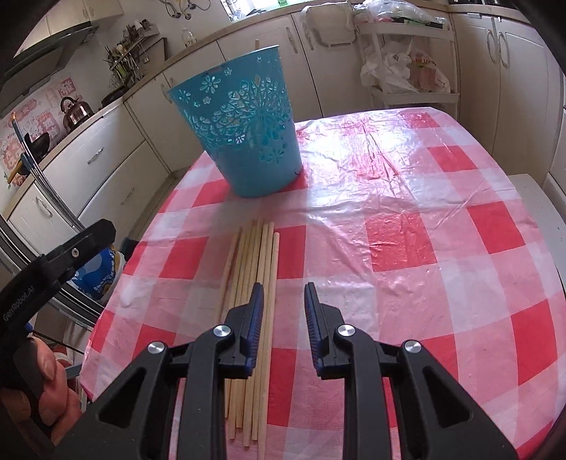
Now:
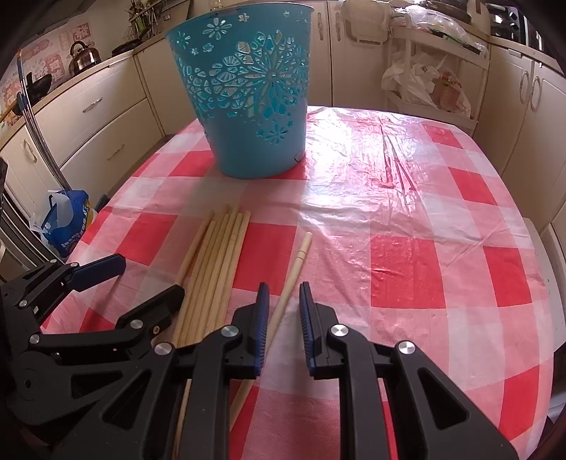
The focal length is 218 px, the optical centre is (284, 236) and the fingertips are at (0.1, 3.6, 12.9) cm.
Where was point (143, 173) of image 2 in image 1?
[168, 209]
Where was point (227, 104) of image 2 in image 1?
[231, 141]
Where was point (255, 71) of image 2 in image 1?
[247, 111]
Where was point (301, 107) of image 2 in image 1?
[290, 129]
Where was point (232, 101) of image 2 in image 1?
[235, 138]
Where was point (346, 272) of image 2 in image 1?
[350, 251]
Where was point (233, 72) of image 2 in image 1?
[230, 116]
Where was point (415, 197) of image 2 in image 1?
[399, 181]
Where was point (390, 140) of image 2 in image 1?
[373, 137]
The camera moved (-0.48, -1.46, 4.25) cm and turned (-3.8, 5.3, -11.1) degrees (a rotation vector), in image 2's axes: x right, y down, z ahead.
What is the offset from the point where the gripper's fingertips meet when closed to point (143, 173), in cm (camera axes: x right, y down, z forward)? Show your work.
In image 1: (168, 209)
Lens distortion: too large to triangulate
Depth by eye: about 24.2 cm
Right of the camera: about -19.2 cm
Down from the camera: about -8.6 cm
Offset = (right, down, depth) - fingertips = (-19.2, -8.6, 24.2) - (0.1, 3.6, 12.9) = (-19.3, -12.2, 11.3) cm
Would closing now pinch that exact spot? no
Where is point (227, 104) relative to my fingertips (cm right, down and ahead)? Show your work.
In image 1: (231, 141)
Lens distortion: too large to triangulate
Depth by eye: about 14.1 cm
Right of the camera: about -4.4 cm
Down from the camera: about -10.1 cm
Offset = (right, down, depth) - fingertips = (-4.4, -10.1, 14.1) - (0.1, 3.6, 12.9) = (-4.5, -13.7, 1.2) cm
Would closing now pinch that exact spot? no
